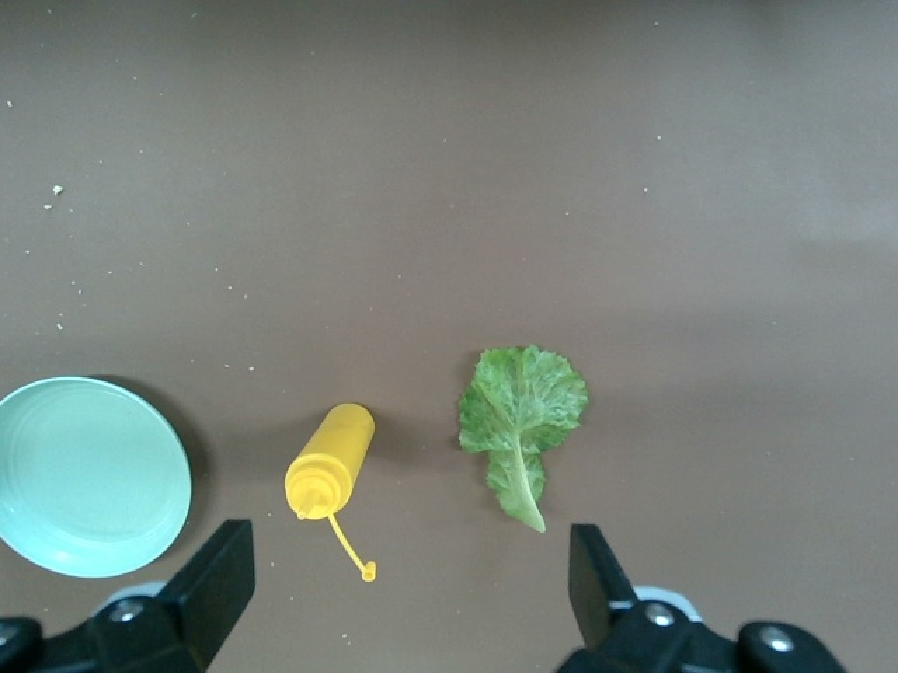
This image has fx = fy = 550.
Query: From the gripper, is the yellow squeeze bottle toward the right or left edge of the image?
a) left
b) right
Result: a)
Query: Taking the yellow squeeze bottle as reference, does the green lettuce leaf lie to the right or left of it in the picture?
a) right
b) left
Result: a)
